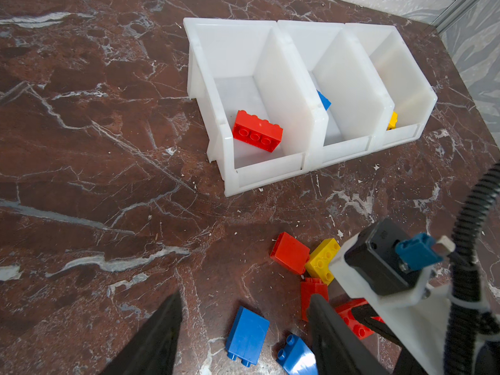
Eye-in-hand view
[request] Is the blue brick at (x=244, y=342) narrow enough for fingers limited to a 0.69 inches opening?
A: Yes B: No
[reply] B
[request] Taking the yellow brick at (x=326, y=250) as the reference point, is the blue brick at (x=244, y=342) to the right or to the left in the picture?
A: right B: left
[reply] B
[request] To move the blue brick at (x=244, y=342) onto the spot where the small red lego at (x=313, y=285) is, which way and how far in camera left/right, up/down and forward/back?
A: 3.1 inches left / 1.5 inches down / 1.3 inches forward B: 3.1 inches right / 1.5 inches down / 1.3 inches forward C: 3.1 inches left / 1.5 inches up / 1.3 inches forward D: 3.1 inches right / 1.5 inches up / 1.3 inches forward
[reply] D
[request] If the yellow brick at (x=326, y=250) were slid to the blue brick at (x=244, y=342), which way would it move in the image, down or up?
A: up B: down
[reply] B
